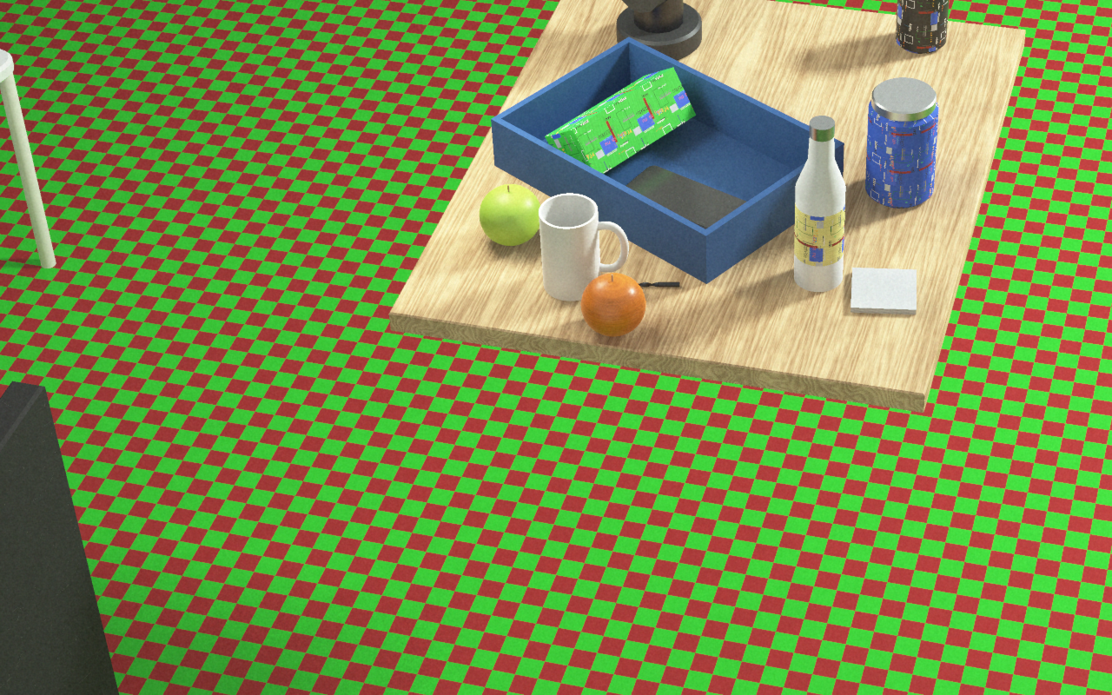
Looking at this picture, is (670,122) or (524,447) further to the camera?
(524,447)

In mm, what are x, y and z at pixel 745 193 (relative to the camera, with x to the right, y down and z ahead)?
(245, -199, 3164)

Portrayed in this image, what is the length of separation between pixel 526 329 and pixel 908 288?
1.537 feet

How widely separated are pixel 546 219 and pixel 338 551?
3.829 feet

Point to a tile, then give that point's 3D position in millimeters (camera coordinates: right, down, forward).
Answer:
[883, 291], at (400, -68, 2987)

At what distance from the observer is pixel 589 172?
309.3 cm

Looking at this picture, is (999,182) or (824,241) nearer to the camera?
(824,241)

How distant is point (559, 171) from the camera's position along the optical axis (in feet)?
10.299

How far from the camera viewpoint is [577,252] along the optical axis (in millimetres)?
2968

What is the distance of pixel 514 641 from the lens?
3.829 metres

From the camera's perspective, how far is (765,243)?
3.085m

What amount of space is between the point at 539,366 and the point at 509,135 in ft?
3.926

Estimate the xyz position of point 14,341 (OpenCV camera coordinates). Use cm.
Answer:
(-98.8, -1.0, 446.4)

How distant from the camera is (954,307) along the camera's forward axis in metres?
4.407

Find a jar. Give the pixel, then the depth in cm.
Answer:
(902, 142), 305.5 cm

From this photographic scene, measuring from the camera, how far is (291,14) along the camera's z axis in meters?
5.282

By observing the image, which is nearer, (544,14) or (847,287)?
(847,287)

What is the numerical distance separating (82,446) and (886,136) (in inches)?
69.12

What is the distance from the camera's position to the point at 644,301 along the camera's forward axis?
2.935 m
